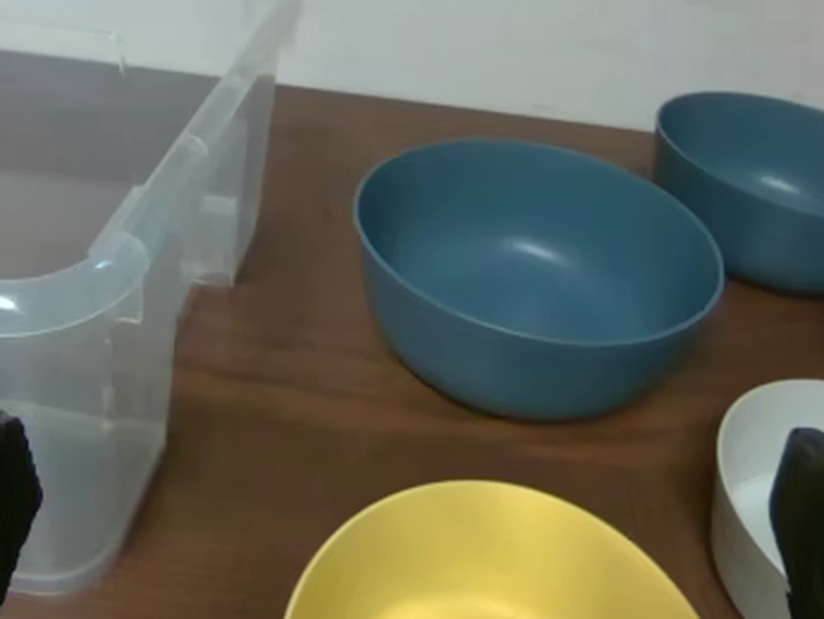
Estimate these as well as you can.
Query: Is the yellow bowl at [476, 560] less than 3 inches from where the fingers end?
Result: No.
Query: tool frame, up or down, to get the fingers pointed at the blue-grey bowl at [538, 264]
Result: Down.
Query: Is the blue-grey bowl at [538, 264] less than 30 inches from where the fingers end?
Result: Yes.
